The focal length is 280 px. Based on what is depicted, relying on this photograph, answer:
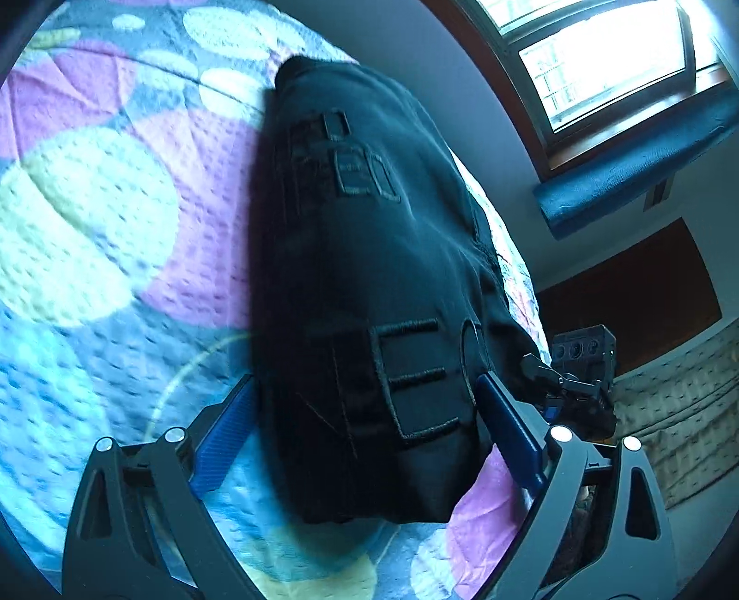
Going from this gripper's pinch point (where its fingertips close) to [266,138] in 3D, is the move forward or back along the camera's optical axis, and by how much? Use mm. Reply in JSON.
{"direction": "forward", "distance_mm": 32}

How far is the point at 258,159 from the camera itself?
0.496 feet

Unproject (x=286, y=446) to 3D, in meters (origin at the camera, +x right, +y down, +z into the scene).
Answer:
(-0.033, 0.058, 0.100)

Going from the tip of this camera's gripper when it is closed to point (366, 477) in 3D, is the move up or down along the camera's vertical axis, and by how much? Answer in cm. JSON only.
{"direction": "down", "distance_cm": 2.6}

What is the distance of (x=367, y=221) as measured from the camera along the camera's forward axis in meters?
0.104

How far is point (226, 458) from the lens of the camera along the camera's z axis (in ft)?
0.244

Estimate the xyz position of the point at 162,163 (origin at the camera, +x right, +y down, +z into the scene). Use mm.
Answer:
(-102, -68, 101)

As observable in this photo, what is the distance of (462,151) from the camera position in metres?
0.756

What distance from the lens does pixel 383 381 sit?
87 millimetres

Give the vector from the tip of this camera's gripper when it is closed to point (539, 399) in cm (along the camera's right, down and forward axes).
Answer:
(16.4, 6.0, 9.8)

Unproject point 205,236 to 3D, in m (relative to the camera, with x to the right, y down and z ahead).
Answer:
(-0.074, -0.029, 0.111)

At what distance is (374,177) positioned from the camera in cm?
11.6

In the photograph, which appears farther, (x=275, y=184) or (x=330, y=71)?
(x=330, y=71)

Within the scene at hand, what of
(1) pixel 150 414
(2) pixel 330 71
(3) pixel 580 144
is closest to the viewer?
(1) pixel 150 414

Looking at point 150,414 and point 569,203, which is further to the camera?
point 569,203

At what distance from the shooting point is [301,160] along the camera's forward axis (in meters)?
0.118

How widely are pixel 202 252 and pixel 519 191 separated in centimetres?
118.5

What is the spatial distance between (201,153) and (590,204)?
49.32 inches

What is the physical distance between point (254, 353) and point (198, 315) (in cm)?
2.8

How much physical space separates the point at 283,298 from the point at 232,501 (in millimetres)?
82

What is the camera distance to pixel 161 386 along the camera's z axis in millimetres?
76

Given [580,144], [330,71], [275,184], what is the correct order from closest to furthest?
[275,184] < [330,71] < [580,144]

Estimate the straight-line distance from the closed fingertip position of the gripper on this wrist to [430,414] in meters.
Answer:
0.045

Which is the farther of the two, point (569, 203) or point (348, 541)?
point (569, 203)

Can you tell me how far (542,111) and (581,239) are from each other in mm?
1100

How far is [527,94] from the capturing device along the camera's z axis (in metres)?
0.636
